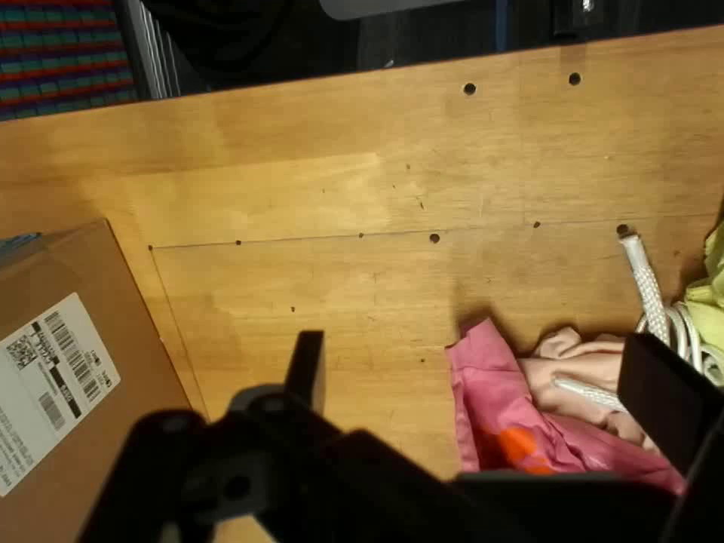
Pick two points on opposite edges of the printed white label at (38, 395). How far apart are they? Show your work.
Actual span ≈ 9.9 cm
Opposite edges: (2, 341), (65, 435)
Span in the image = √((65 − 2)² + (435 − 341)²) = 113 px
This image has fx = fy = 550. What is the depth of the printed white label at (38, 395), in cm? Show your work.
Depth = focal length × actual span ÷ span in the image = 550 × 9.9 ÷ 113 = 48.2 cm
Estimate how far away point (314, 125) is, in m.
0.491
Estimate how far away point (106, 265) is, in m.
0.565
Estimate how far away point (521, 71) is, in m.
0.436
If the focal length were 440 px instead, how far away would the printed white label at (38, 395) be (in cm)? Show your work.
Depth = focal length × actual span ÷ span in the image = 440 × 9.9 ÷ 113 = 38.5 cm
